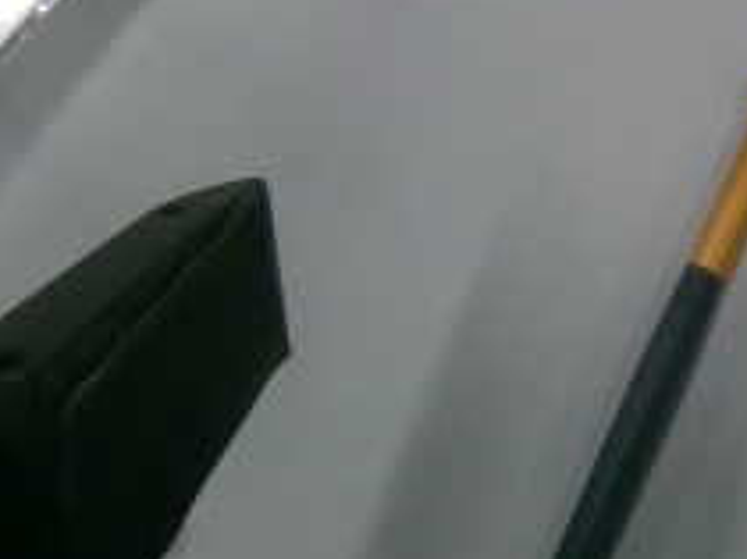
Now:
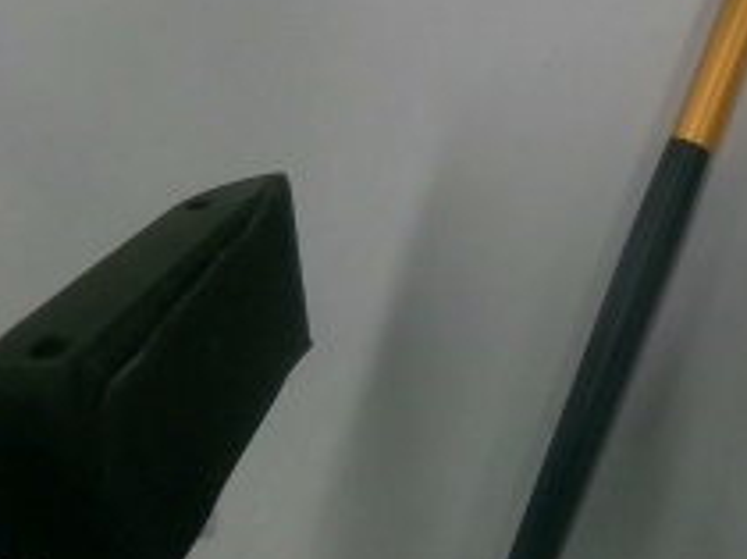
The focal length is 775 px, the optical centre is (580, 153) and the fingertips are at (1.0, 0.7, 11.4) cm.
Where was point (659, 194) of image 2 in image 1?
[675, 312]
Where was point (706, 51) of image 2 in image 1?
[722, 192]
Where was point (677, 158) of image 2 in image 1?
[693, 284]
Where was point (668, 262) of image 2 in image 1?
[681, 378]
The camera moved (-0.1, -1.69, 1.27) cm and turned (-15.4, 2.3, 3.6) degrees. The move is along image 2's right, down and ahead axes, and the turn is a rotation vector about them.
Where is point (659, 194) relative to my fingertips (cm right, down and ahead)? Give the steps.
Match in image 1: (675, 312)
Lens distortion: small
With the camera's turn undone = (675, 312) rotated by (15.4, -2.3, -3.6) degrees = (645, 96)
Shift in y = 96 - 194 = -98 px
Pixels from centre = 96 - 153 = -57 px
Depth = (focal length · move down - pixels from centre · move ahead) / shift = (775 · (-1.69) - (-57) · 1.27) / (-98) = (-1309.75 - (-72.39)) / (-98) = -1237.36 / (-98) = 12.6 cm
Right of the camera = (x - centre x) · depth / focal length = (659 - 580) · 12.6 / 775 = 1.3 cm
Down from the camera = (y - centre y) · depth / focal length = (194 - 153) · 12.6 / 775 = 0.7 cm
Offset = (right, down, depth) - fingertips = (1.3, 0.7, 12.6) - (1.0, 0.7, 11.4) = (0.3, 0.0, 1.2) cm
Between the fingers? maybe
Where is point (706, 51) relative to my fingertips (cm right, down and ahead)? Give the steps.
Match in image 1: (722, 192)
Lens distortion: small
With the camera's turn undone = (722, 192) rotated by (15.4, -2.3, -3.6) degrees = (689, -27)
Shift in y = -27 - 51 = -78 px
Pixels from centre = -27 - 153 = -180 px
Depth = (focal length · move down - pixels from centre · move ahead) / shift = (775 · (-1.69) - (-180) · 1.27) / (-78) = (-1309.75 - (-228.6)) / (-78) = -1081.15 / (-78) = 13.9 cm
Right of the camera = (x - centre x) · depth / focal length = (706 - 580) · 13.9 / 775 = 2.3 cm
Down from the camera = (y - centre y) · depth / focal length = (51 - 153) · 13.9 / 775 = -1.8 cm
Offset = (right, down, depth) - fingertips = (2.3, -1.8, 13.9) - (1.0, 0.7, 11.4) = (1.3, -2.5, 2.5) cm
Between the fingers? no
